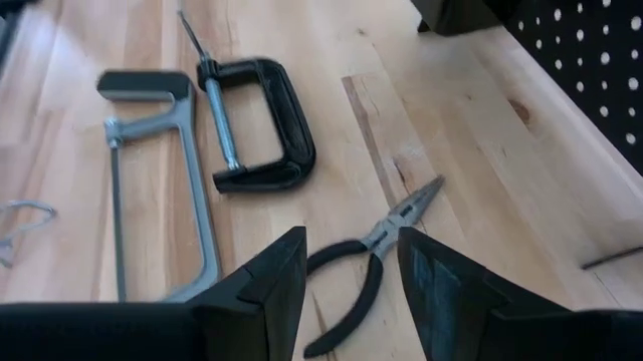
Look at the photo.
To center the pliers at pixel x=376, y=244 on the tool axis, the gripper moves 26 millimeters to the right and 62 millimeters down.
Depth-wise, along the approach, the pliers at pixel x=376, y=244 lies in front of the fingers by 99 millimeters.
